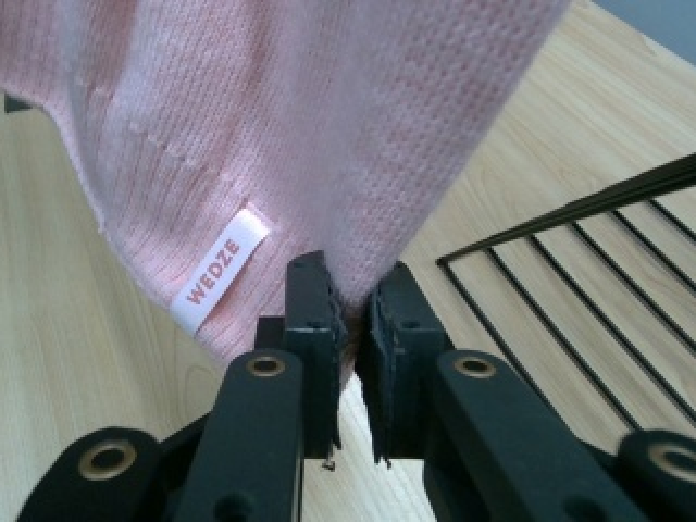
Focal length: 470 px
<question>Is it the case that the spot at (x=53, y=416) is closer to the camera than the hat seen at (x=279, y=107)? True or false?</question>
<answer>false</answer>
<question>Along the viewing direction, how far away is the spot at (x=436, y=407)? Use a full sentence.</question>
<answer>The z-distance from the camera to the spot at (x=436, y=407) is 0.071 metres.</answer>
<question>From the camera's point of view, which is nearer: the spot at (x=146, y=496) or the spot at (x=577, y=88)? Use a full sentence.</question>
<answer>Measured from the camera, the closer of the spot at (x=146, y=496) and the spot at (x=577, y=88) is the spot at (x=146, y=496).</answer>
